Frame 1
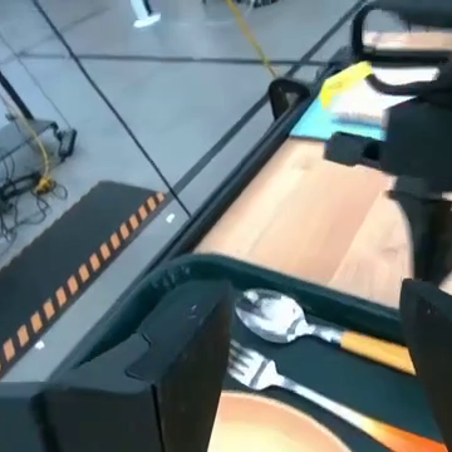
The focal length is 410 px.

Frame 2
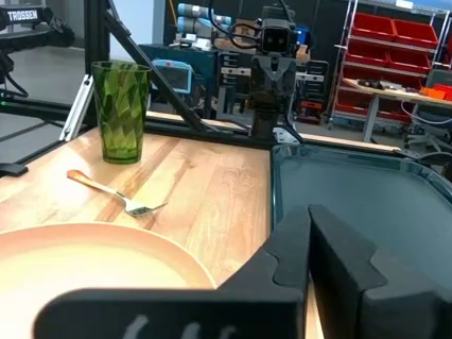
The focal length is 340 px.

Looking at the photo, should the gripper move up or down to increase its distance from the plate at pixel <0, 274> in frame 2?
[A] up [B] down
A
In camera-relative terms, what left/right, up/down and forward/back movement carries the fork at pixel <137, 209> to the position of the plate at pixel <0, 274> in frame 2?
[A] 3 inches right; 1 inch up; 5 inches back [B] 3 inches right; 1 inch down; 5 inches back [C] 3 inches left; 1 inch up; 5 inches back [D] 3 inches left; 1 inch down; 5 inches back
D
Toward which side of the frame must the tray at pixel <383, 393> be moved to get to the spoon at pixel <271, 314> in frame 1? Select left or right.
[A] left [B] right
A
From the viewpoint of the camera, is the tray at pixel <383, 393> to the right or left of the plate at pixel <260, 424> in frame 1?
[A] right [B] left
A
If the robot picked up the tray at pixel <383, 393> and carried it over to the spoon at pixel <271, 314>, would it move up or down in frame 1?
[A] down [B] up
B
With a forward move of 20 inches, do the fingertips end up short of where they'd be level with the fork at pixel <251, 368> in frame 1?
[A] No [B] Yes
A
